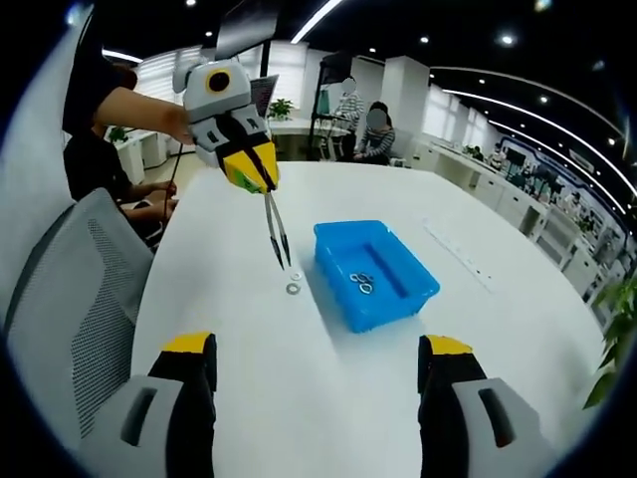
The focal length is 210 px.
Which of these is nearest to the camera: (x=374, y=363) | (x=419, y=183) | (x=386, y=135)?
(x=374, y=363)

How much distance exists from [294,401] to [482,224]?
714mm

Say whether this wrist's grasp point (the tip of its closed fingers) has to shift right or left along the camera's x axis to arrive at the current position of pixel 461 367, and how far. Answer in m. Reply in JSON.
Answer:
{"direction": "right", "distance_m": 0.058}

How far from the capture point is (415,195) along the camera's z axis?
2.071 feet

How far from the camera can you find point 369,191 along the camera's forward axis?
0.594 m

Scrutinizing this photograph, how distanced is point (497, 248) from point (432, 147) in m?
2.795

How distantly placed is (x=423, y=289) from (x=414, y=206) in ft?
1.218

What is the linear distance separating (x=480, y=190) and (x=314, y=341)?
264.6 cm

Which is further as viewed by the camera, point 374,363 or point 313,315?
point 313,315

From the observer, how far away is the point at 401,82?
280.5 centimetres

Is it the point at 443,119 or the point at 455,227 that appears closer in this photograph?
the point at 455,227

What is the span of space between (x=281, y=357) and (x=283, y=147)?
317.2 cm

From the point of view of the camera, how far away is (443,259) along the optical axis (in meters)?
0.362

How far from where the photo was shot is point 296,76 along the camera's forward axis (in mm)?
3134

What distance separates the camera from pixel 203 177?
568 mm

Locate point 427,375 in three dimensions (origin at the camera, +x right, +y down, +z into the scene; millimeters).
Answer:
(50, 62, 74)

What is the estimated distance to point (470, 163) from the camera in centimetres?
222.0

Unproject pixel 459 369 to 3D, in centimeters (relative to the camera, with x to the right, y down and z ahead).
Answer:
(6.0, 5.5, 6.3)

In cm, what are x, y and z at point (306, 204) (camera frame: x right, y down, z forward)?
(-3.2, -8.6, 47.2)

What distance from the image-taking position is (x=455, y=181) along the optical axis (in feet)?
9.264

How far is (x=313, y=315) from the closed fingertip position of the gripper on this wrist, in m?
0.119

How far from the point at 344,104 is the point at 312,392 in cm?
266.3

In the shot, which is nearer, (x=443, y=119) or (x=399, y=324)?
(x=399, y=324)

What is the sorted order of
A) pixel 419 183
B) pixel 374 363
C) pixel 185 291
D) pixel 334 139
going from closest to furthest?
pixel 374 363 → pixel 185 291 → pixel 419 183 → pixel 334 139

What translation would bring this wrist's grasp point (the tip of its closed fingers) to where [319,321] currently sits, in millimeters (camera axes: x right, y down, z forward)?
(-4, 31, 109)

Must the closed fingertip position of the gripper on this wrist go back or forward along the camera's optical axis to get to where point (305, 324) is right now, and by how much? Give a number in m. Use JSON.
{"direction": "forward", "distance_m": 0.104}

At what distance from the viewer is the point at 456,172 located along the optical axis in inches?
107.14
